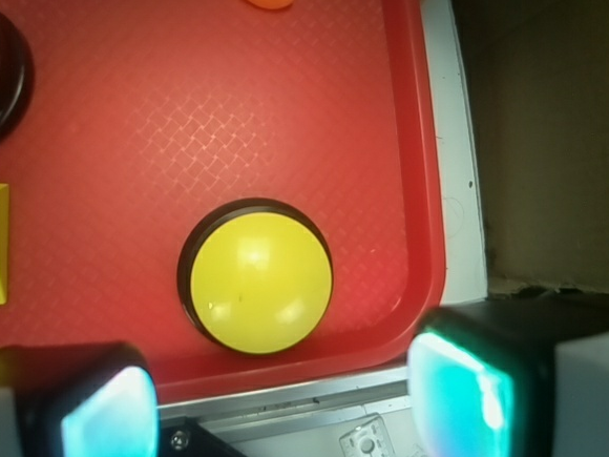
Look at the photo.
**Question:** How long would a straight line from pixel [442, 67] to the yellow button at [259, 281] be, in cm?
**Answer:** 18.6

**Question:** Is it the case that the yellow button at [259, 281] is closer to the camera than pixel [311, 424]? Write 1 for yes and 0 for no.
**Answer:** 1

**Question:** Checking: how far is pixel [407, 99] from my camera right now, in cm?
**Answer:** 21.3

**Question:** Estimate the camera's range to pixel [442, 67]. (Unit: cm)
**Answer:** 23.1

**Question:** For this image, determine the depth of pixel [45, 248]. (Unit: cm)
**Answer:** 16.6

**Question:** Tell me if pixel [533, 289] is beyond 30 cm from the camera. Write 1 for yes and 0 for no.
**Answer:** 0

